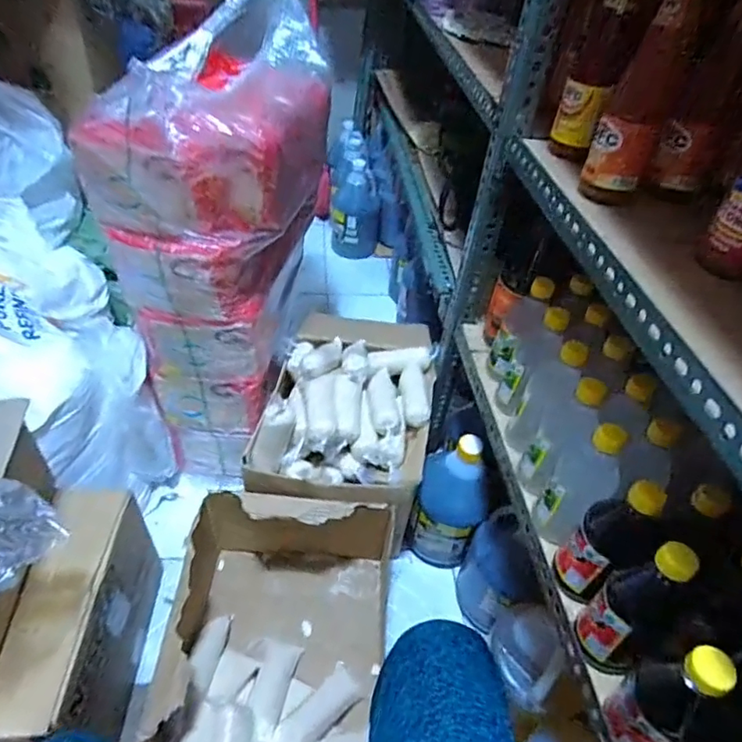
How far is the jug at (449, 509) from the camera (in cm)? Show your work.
Opposite edges: (465, 433), (446, 568)
Physical size ~ 23.5 cm
Apparent size = sqrt((465 - 446)**2 + (568 - 433)**2) = 136 px
Focal length ~ 530 px
Depth = focal length * physical size / apparent size = 530 * 23.5 / 136 = 91.6 cm
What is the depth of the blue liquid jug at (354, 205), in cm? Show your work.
Opposite edges: (355, 166), (354, 260)
Physical size ~ 29.2 cm
Apparent size = sqrt((355 - 354)**2 + (260 - 166)**2) = 94 px
Depth = focal length * physical size / apparent size = 530 * 29.2 / 94 = 164.6 cm
